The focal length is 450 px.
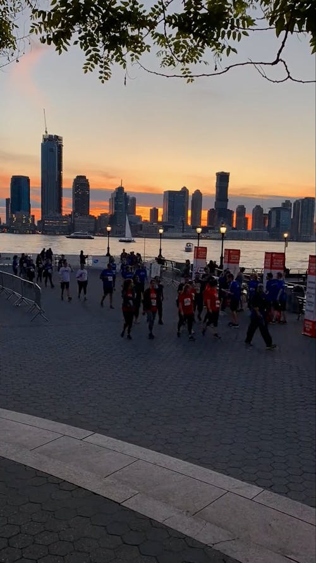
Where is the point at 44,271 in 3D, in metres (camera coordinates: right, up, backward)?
(-6.70, 0.58, -26.61)

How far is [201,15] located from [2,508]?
5210 mm

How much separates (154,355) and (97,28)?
8617 millimetres

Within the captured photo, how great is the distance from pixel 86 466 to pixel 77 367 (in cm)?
500

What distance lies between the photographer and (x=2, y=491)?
498 cm

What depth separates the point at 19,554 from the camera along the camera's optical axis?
4.00m

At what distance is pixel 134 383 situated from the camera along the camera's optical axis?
9.46 metres

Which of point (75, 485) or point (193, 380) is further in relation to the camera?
point (193, 380)

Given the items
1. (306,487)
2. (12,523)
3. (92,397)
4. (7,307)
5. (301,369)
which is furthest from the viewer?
(7,307)

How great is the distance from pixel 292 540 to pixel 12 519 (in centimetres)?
277

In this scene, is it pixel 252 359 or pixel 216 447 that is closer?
pixel 216 447

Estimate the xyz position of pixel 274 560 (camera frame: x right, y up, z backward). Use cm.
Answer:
(105, -251, -407)

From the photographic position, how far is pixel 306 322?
15.5 metres

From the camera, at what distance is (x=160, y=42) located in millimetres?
4953

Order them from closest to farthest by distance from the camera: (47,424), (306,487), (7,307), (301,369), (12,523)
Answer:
1. (12,523)
2. (306,487)
3. (47,424)
4. (301,369)
5. (7,307)

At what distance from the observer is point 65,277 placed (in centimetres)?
2125

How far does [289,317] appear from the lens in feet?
63.6

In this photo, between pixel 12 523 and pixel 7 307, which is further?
pixel 7 307

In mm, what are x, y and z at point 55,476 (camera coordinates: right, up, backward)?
(-1214, -2304, -5324)

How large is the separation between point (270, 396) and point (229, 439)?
2.33 m

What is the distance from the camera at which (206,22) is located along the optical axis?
4.16 meters

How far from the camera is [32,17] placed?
15.6 feet

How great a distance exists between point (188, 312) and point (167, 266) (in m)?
21.4
